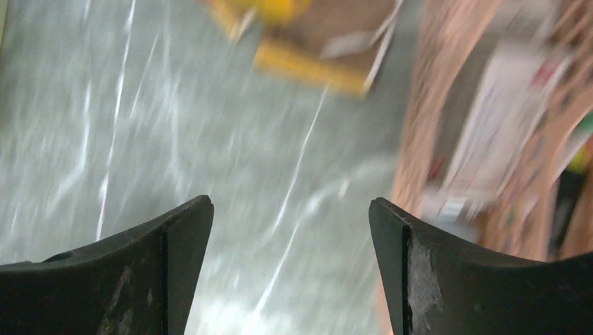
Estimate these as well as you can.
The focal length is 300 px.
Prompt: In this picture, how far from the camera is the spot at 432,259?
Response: Approximately 7.8 cm.

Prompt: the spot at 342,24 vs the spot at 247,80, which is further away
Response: The spot at 247,80.

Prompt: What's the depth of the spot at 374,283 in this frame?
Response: Approximately 28.8 cm.

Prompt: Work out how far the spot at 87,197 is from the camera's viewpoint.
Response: Approximately 33.2 cm.

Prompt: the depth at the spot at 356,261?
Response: Approximately 29.1 cm.

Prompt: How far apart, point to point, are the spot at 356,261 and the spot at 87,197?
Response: Approximately 29.8 cm.

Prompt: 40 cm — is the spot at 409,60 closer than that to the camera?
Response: Yes.

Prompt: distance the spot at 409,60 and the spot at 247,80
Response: Approximately 16.5 cm.

